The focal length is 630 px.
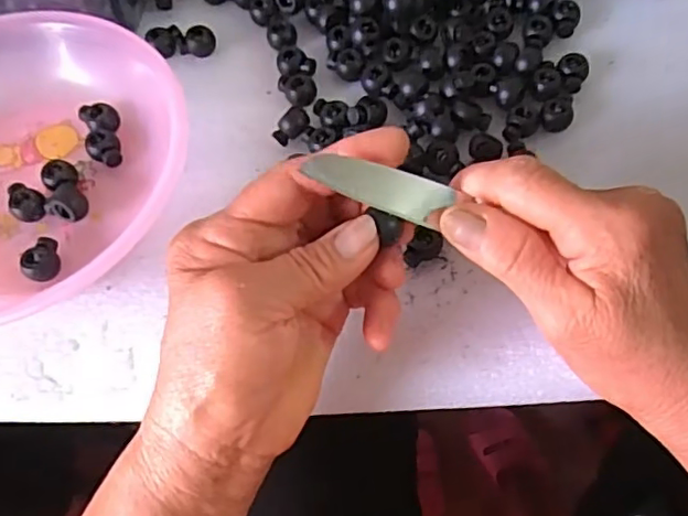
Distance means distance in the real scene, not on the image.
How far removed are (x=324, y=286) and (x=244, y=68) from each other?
0.21 meters

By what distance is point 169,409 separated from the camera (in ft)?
0.77

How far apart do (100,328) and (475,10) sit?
0.901 ft

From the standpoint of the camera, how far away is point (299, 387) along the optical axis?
257 mm

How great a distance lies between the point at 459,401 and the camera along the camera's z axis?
0.950 feet

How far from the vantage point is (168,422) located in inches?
9.25

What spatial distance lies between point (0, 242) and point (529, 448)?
2.657ft

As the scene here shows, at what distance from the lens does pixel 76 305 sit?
1.080ft

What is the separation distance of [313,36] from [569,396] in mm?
257

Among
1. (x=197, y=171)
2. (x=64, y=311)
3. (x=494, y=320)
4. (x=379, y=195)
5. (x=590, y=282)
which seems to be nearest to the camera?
(x=590, y=282)

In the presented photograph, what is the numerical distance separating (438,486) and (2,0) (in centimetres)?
78.1

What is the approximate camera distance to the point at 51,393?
316 millimetres

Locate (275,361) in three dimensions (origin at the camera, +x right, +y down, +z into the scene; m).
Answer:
(-0.025, 0.039, 0.233)

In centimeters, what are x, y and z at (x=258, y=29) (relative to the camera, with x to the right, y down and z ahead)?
(-5.0, -13.7, 40.6)

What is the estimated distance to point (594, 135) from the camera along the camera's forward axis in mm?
340

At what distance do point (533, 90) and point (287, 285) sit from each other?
19.6cm

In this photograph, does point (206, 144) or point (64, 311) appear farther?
point (206, 144)

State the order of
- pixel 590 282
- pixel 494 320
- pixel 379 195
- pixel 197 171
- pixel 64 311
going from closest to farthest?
pixel 590 282
pixel 379 195
pixel 494 320
pixel 64 311
pixel 197 171

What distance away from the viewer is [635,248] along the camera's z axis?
21.6 centimetres

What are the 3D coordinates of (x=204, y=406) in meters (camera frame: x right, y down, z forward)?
(-0.050, 0.054, 0.229)

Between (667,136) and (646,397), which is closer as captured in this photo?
(646,397)

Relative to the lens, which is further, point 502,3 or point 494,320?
point 502,3

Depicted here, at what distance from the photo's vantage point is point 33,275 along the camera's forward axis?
0.33 metres
